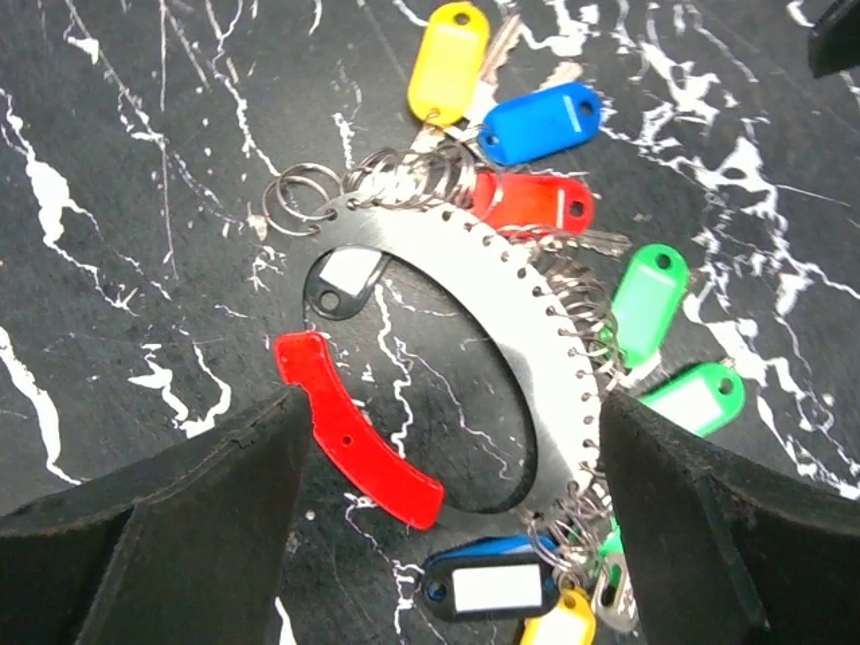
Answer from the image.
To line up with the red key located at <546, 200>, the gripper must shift right.
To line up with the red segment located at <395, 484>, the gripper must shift left.
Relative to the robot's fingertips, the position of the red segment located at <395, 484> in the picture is lower.
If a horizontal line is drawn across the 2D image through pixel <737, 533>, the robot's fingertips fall above it.
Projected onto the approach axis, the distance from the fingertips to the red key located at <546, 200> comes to 0.083 m.
